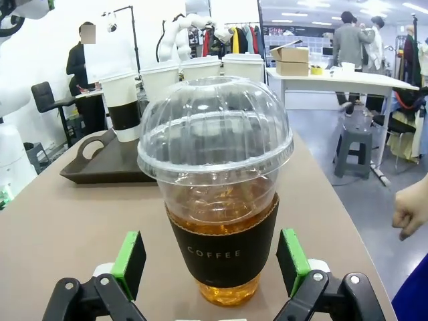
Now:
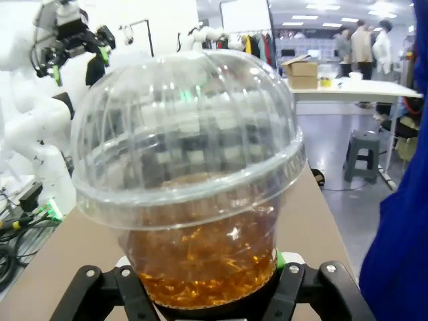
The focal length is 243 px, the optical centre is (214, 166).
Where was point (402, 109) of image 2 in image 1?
[395, 104]
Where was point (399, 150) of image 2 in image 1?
[391, 145]
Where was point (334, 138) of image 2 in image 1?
[322, 132]
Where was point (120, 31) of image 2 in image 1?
[103, 17]
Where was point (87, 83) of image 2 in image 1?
[68, 73]
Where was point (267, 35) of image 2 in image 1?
[256, 27]
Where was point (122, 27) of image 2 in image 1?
[106, 14]
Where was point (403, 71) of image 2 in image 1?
[395, 68]
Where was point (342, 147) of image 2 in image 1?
[332, 141]
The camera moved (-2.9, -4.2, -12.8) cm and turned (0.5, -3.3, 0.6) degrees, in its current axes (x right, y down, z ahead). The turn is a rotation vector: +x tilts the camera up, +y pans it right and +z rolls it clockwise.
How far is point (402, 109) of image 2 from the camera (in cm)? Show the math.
Match in image 1: (395, 104)
Lens distortion: too large to triangulate
Estimated depth ≈ 207.6 cm
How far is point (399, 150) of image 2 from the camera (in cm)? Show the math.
Match in image 1: (391, 145)
Lens distortion: too large to triangulate
Estimated depth ≈ 209.1 cm
